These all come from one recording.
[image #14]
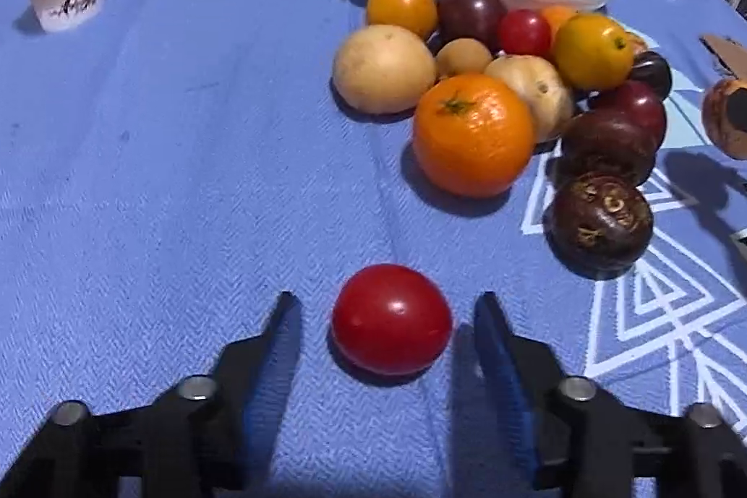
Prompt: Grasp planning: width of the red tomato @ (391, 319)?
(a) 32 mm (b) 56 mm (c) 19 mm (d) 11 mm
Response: a

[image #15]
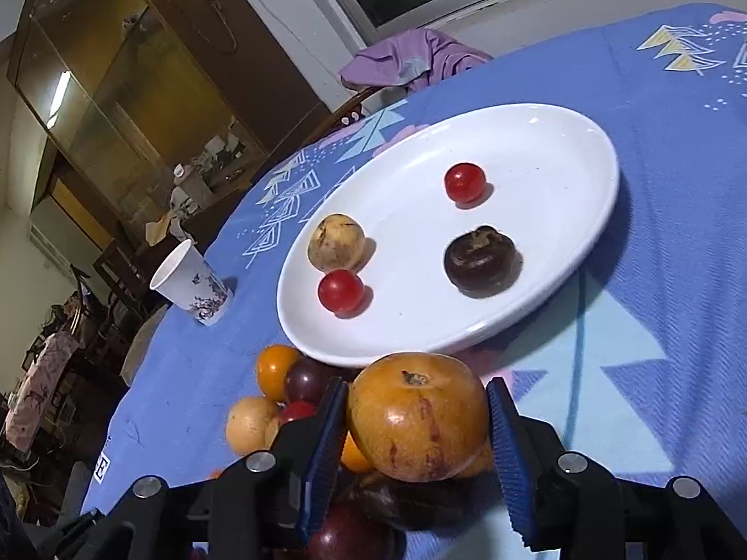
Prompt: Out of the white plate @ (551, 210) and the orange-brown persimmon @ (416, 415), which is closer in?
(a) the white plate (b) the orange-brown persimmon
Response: b

